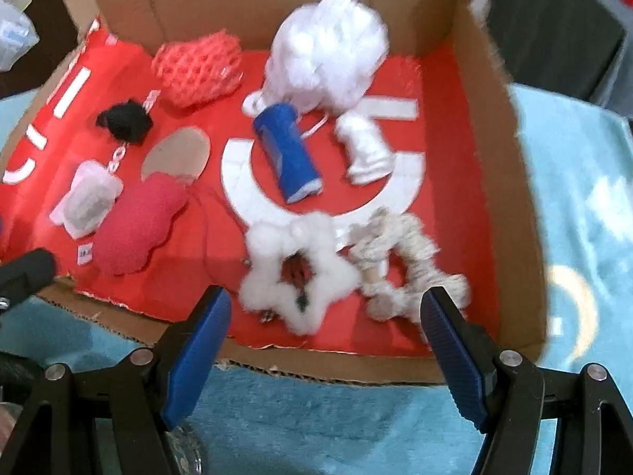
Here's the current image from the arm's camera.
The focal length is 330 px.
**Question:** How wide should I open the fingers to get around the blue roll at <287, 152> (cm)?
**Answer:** roughly 2.5 centimetres

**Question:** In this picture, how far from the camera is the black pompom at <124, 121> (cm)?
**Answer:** roughly 21.3 centimetres

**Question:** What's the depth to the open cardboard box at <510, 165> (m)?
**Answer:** roughly 0.135 metres

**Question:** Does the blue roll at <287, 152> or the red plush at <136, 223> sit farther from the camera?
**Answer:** the blue roll

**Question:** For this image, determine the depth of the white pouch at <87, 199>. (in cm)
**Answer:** roughly 19.6 centimetres

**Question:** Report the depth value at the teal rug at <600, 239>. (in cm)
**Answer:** roughly 17.5 centimetres

